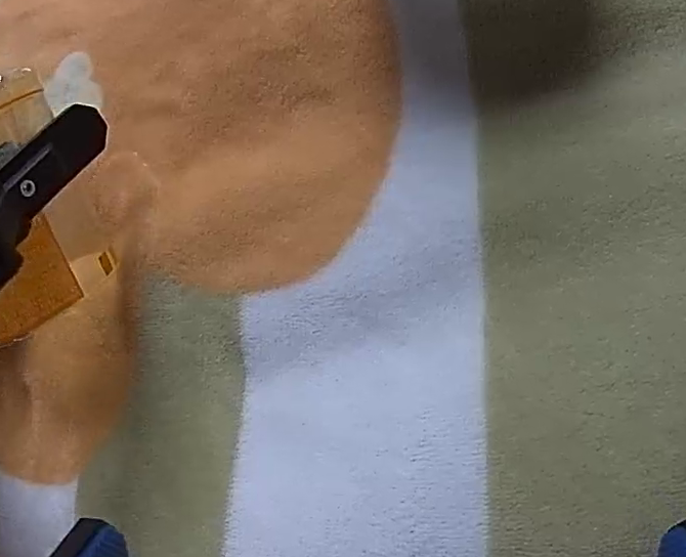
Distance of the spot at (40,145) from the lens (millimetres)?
About 168 mm
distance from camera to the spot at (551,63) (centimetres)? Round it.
About 15 cm
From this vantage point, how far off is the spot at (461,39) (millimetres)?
About 158 mm
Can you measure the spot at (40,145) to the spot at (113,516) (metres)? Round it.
About 0.12 m
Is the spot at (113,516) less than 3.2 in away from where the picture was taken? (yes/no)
No
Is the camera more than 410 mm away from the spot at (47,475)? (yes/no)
No
